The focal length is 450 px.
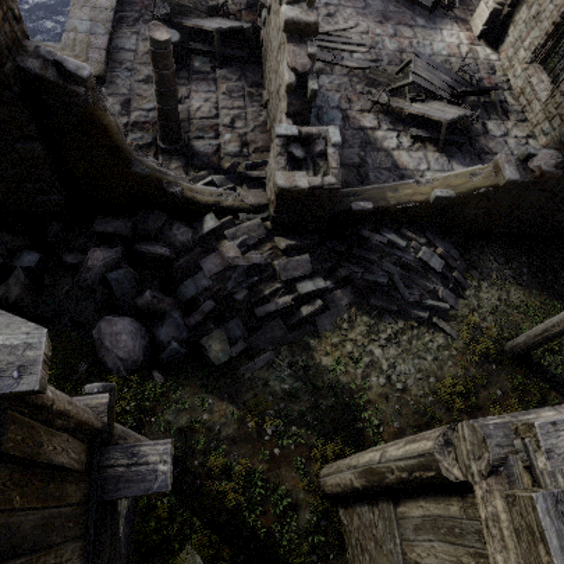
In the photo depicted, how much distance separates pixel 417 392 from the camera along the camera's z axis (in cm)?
981

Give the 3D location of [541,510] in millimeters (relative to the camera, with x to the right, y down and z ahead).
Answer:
(2048, 1796, 3394)

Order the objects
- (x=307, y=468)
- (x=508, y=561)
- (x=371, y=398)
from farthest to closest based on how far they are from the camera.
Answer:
(x=371, y=398) > (x=307, y=468) > (x=508, y=561)

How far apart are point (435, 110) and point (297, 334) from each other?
885 cm

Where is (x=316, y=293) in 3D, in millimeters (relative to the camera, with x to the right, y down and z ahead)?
(844, 247, 10251)

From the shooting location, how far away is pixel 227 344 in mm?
9421

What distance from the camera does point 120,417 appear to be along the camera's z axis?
335 inches

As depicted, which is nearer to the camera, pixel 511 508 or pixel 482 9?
pixel 511 508

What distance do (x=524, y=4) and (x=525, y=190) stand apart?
956 centimetres

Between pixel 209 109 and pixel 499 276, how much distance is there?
9777mm

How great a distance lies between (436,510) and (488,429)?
1.52m

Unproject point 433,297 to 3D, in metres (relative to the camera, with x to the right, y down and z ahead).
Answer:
(3.89, 0.38, 11.02)

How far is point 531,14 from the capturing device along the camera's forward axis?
1507 centimetres

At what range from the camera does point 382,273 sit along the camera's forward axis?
10.9 metres

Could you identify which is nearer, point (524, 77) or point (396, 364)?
point (396, 364)

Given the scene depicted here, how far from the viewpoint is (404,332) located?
1058 centimetres

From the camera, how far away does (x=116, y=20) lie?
14847mm

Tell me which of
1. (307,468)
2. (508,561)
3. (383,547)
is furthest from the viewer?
(307,468)

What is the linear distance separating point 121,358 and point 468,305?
8334 mm

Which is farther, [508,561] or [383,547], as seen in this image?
[383,547]

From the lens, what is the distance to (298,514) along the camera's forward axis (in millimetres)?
8213

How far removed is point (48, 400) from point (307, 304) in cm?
731

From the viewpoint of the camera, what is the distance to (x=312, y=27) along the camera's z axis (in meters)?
9.65
